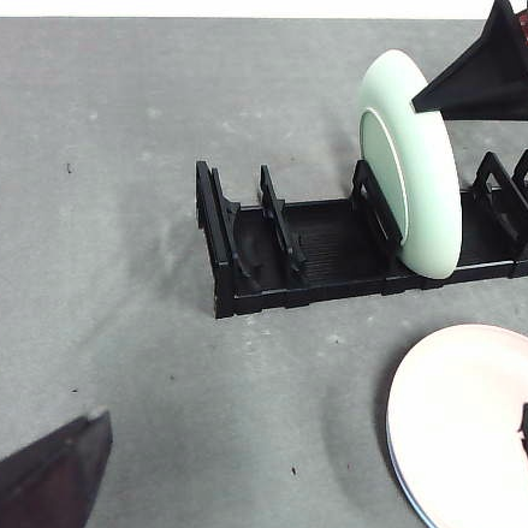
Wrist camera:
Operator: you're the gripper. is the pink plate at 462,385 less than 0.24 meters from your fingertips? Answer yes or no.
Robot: No
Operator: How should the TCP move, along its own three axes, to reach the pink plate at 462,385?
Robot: Right 0.124 meters, down 0.174 meters, forward 0.311 meters
